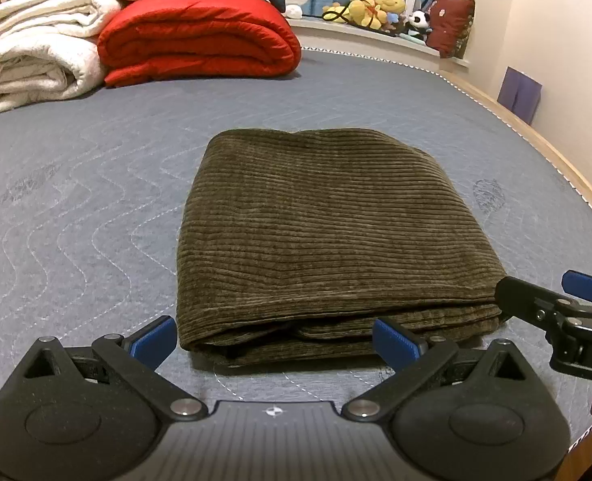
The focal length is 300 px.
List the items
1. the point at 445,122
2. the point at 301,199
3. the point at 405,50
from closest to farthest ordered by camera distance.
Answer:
the point at 301,199
the point at 445,122
the point at 405,50

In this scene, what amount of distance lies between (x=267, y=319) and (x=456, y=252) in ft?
0.701

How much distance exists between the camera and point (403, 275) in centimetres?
25.6

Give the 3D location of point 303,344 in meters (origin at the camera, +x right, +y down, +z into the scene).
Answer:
(0.006, 0.078, 0.221)

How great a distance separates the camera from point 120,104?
0.629 metres

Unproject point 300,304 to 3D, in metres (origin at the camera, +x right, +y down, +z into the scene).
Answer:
(0.003, 0.044, 0.207)

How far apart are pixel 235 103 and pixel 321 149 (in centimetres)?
40.6

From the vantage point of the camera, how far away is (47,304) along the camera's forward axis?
23.8 cm

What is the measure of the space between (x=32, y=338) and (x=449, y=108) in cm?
123.9

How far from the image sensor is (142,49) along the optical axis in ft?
2.227

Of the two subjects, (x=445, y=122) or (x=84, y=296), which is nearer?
(x=84, y=296)

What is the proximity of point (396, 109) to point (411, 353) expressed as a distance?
2.763ft

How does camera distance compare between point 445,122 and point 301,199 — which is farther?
point 445,122

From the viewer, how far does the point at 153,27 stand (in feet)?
2.049

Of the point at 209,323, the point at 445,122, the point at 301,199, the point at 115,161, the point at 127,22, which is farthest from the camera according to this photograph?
the point at 445,122

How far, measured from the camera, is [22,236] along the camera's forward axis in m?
0.295

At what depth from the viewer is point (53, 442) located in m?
0.035

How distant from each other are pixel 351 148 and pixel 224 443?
1.210 feet

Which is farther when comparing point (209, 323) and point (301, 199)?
point (301, 199)

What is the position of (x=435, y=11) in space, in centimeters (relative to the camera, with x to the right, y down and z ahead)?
(85.4, -135.7, 128.1)

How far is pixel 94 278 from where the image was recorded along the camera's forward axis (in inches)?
10.89

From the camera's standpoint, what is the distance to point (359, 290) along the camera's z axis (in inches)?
8.84

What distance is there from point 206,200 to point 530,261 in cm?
49.1
